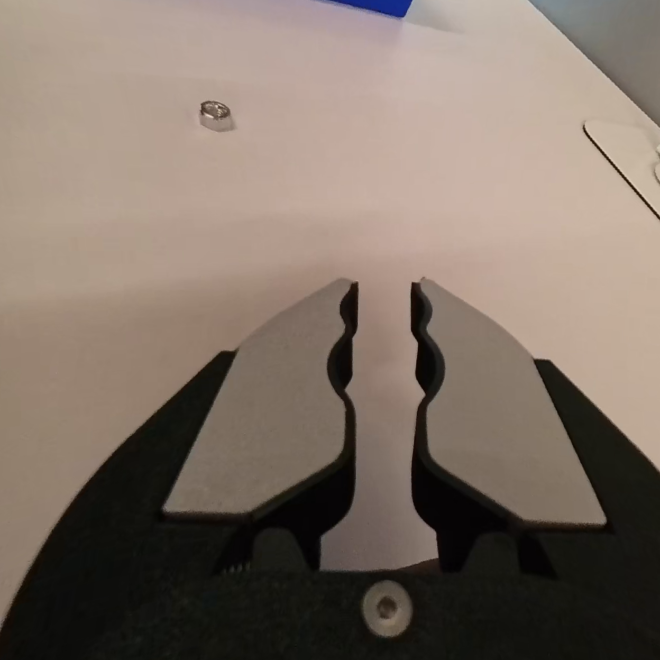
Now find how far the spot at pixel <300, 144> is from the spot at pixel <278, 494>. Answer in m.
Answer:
Approximately 0.243 metres.
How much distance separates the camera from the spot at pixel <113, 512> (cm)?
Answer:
About 6.8 centimetres from the camera.
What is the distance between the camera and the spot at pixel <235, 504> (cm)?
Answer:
6.7 centimetres.
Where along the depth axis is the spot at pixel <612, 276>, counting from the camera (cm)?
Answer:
28.2 centimetres, roughly.
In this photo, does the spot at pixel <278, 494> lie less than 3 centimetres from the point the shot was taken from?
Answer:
No
